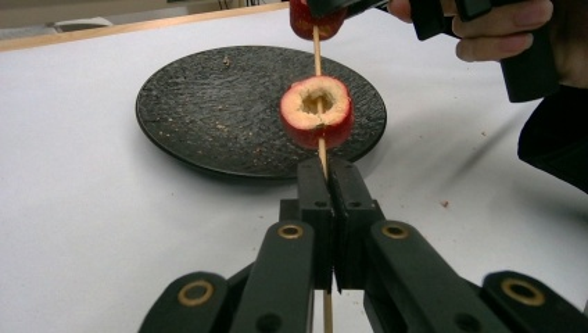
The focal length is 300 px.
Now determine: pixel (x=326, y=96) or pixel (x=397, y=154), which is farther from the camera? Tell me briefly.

Pixel (x=397, y=154) is deeper.

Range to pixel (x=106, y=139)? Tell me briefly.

23.4 centimeters from the camera.

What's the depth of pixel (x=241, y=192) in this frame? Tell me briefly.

20.6 centimeters.

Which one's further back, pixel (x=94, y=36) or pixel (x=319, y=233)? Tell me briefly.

It would be pixel (x=94, y=36).

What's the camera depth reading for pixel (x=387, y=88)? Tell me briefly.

The depth is 34.1 centimeters.

